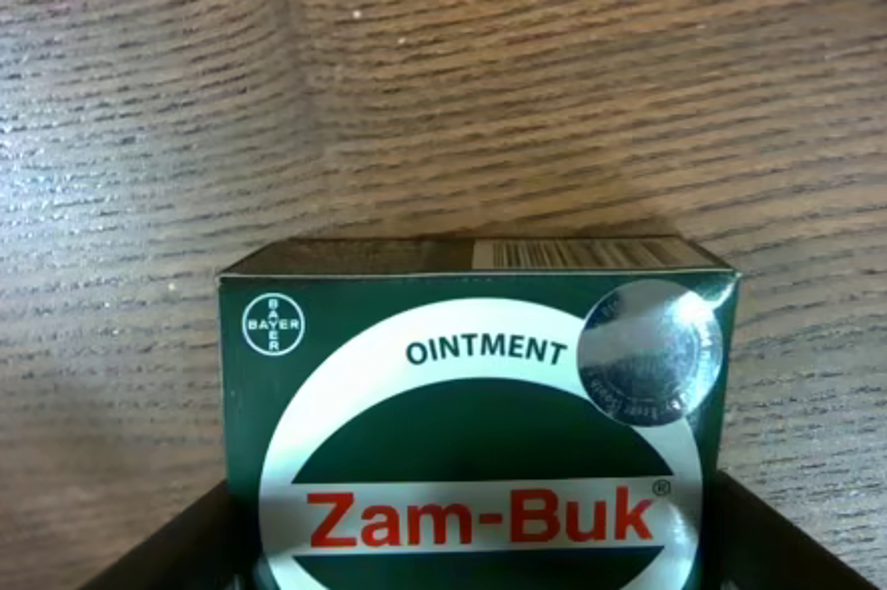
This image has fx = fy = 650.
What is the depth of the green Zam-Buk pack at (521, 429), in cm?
7.9
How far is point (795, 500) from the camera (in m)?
0.111
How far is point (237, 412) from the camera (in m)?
0.077
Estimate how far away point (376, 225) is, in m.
0.102
